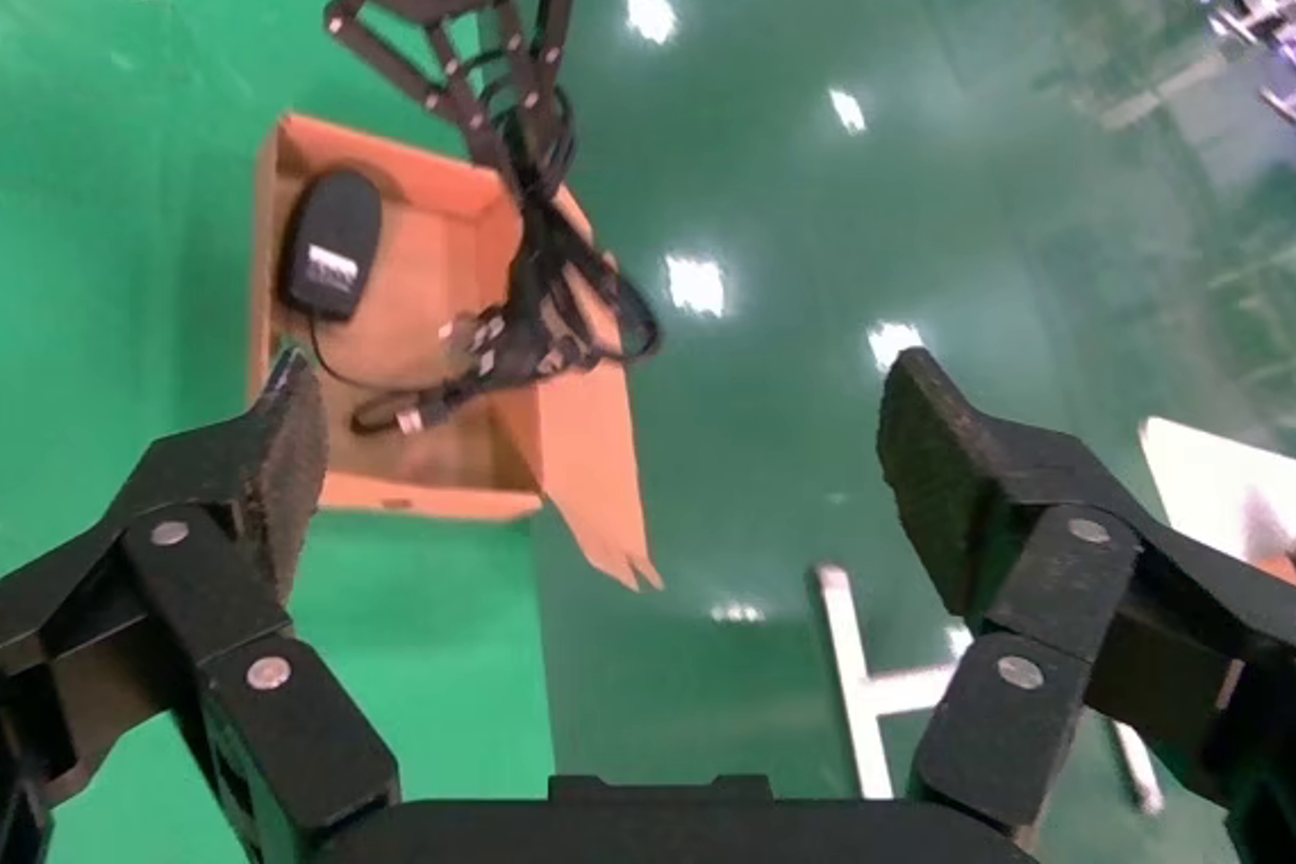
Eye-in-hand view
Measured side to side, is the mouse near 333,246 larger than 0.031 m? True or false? true
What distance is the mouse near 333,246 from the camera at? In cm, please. 64.7 cm
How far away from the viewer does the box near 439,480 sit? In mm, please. 669 mm
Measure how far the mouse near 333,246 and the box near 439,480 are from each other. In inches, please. 6.7 in
